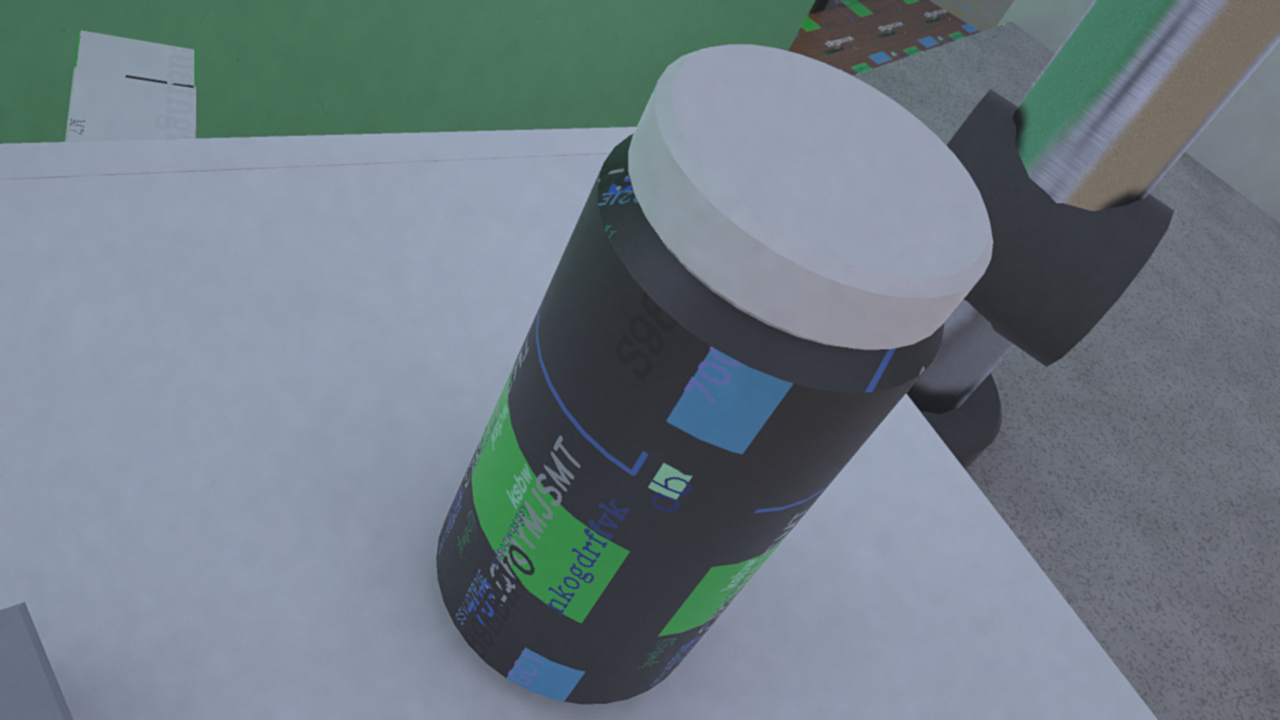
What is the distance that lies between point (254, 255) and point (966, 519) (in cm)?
21.6

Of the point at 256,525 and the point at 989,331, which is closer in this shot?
the point at 256,525

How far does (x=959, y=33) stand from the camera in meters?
2.90

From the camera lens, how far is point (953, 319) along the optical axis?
1.970 ft

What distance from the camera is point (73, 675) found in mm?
204

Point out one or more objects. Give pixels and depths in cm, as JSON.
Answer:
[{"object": "jar", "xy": [703, 365], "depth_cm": 16.1}]

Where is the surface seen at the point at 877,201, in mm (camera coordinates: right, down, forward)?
(36, -24, 164)

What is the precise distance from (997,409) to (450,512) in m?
0.51

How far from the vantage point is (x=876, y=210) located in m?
0.16

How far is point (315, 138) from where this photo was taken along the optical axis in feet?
1.08

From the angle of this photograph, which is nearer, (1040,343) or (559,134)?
(559,134)

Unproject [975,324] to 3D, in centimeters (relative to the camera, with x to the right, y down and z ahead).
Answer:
(18.4, -1.9, 59.8)

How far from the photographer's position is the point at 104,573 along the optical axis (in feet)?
0.72

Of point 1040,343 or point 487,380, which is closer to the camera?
point 487,380

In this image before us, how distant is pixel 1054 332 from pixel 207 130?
609 millimetres

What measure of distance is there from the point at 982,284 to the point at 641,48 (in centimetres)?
70.3

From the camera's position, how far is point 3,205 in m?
0.27

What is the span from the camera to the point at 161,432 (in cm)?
24.5
